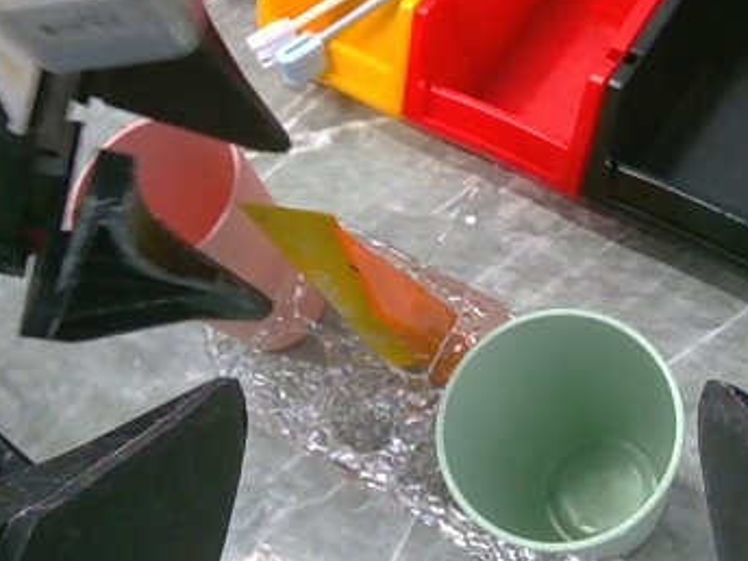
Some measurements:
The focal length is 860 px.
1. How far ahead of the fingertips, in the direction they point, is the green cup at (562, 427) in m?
0.125 m
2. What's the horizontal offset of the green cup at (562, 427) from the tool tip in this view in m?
right: 0.035 m
